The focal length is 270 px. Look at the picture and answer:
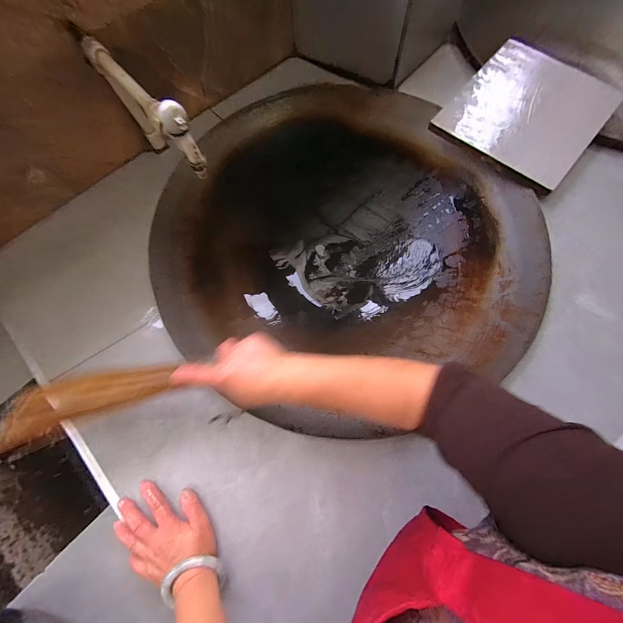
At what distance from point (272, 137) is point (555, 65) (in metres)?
0.686

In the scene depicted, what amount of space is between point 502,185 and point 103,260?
0.903m

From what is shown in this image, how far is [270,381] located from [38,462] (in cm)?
74.3

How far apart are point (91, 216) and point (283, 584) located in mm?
769

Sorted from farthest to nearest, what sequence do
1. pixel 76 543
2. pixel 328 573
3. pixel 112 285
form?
pixel 112 285 > pixel 76 543 > pixel 328 573

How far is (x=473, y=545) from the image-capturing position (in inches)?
8.49

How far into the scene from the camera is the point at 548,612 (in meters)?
0.140

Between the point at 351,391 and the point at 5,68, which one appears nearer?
the point at 351,391

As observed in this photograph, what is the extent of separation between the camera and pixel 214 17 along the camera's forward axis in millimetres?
532

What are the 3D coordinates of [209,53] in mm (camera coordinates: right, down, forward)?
(-214, -542, 565)

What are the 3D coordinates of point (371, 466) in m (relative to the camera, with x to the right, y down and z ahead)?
(0.091, 0.234, 0.406)

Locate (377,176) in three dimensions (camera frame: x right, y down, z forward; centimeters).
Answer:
(18.1, -37.0, 73.3)

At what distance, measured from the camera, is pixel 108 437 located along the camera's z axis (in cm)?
42.4

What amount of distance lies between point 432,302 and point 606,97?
561 millimetres

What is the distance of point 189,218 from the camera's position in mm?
570

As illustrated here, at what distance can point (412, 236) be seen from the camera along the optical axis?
71.4 centimetres

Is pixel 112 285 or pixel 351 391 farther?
pixel 112 285

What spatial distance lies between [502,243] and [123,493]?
0.840 m

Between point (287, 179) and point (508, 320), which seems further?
point (287, 179)

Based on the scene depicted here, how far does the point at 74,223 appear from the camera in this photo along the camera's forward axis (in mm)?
577

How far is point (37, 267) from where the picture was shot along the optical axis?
540 millimetres

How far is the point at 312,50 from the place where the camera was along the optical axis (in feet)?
2.245

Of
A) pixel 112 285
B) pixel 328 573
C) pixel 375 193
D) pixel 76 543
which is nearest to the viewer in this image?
pixel 328 573
